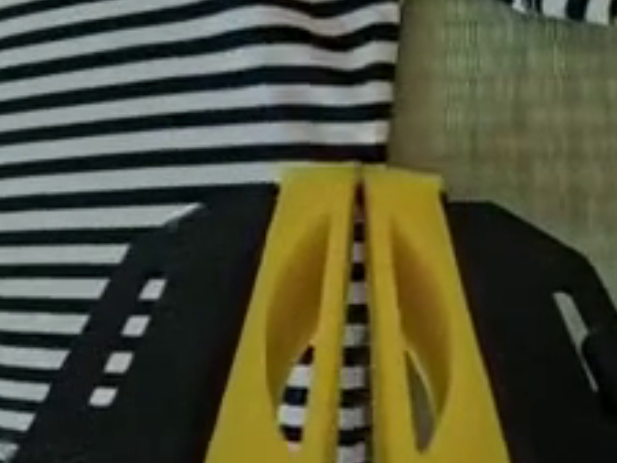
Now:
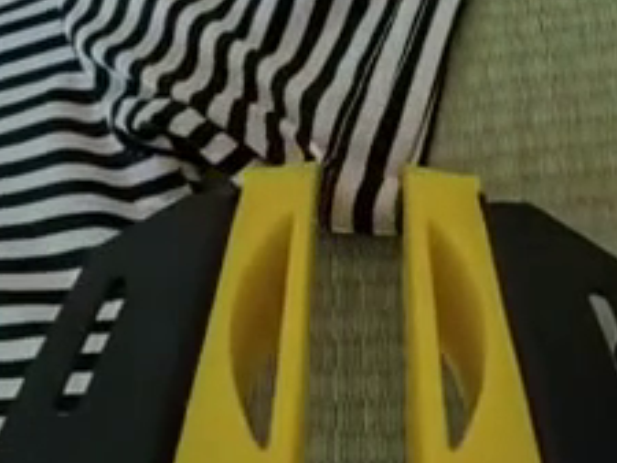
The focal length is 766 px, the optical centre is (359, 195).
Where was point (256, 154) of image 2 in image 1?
out of view
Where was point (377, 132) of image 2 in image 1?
out of view
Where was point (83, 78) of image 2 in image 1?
out of view
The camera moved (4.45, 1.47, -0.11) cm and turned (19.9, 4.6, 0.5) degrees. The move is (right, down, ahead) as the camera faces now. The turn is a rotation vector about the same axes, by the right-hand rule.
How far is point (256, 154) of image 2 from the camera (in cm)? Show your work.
Same point in image 1: out of view, so can't triangulate
Depth ≈ 22.0 cm
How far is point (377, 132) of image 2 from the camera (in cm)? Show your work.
Same point in image 1: out of view, so can't triangulate
Depth ≈ 22.2 cm
